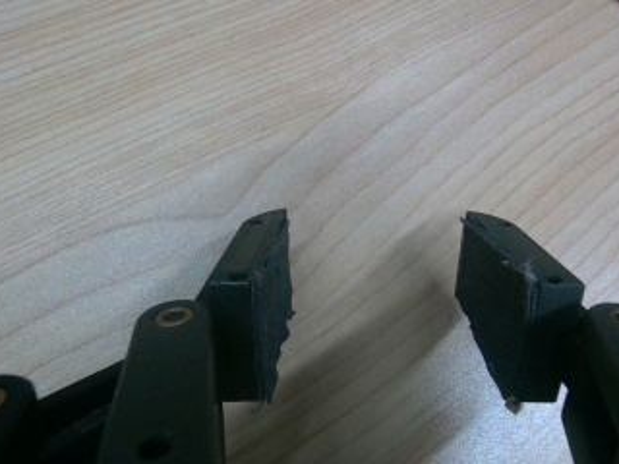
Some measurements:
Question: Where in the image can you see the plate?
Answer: I can't answer that: there isn't a plate in the photo.

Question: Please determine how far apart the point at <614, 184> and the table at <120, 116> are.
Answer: 15.4 centimetres.

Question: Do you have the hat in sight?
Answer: No.

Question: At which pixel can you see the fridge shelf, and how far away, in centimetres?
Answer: There isn't a fridge shelf in this view.

